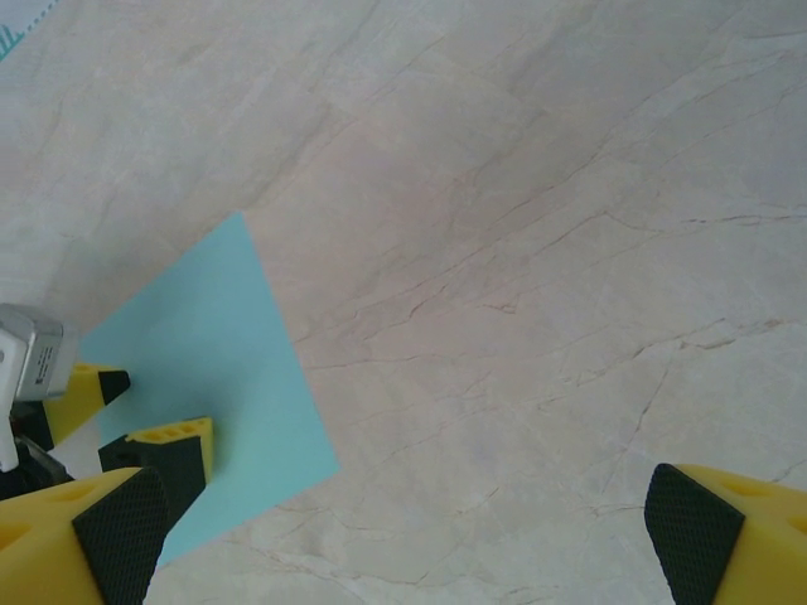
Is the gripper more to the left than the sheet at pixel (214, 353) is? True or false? false
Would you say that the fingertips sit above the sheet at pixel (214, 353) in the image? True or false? false
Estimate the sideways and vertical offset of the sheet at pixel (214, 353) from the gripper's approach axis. left: 126 mm, down: 106 mm
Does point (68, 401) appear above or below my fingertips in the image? above
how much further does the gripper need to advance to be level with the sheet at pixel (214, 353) approximately 218 mm
